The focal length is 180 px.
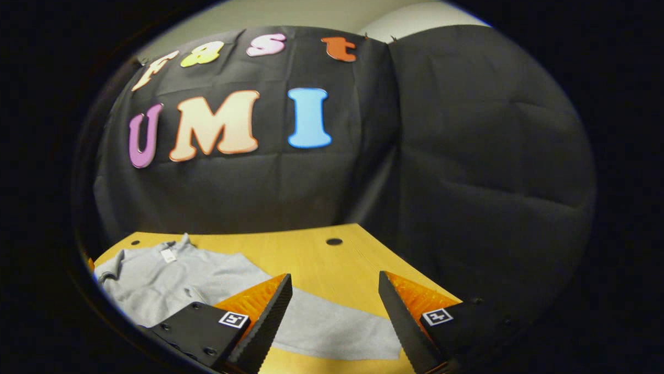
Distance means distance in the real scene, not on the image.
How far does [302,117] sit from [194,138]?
47.7cm

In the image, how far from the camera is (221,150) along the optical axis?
58.2 centimetres

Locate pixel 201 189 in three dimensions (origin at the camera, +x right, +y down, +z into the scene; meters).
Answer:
(-0.519, 0.002, 0.565)

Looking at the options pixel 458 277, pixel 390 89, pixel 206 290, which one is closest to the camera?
pixel 206 290

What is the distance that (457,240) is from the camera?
0.55 m

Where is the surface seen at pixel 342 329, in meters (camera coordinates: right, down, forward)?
(0.014, 0.250, 0.187)

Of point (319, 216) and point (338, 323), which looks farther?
point (319, 216)

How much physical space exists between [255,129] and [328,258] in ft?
1.95

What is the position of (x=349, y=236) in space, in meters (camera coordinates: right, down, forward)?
(0.059, 0.189, 0.572)

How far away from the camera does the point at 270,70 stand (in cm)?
63.7

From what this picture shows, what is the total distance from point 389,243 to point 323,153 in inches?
26.23

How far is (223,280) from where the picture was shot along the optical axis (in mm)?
295

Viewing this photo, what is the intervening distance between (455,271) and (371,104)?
3.239 feet

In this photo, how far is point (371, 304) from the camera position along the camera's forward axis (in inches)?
9.85

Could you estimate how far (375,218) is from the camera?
0.88m

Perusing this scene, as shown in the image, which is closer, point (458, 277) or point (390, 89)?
point (458, 277)

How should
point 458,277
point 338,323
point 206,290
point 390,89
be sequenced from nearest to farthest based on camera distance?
point 338,323, point 206,290, point 458,277, point 390,89

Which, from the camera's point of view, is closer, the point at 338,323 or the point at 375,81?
the point at 338,323

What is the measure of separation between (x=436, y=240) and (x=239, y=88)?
46.18 inches

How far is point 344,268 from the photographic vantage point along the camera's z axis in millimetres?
385

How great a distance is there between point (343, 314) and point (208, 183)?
665 millimetres

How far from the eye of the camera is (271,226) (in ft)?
2.19

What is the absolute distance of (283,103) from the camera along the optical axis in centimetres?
67.1
